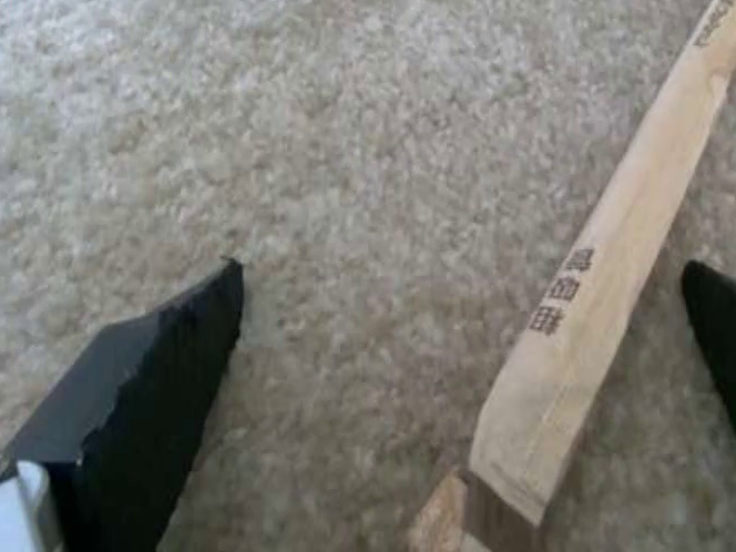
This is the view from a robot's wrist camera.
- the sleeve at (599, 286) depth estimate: 11.3 cm
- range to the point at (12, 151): 16.8 cm
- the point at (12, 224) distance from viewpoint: 15.1 cm
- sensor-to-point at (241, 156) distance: 15.8 cm
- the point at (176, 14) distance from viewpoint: 20.3 cm
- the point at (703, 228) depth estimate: 12.7 cm
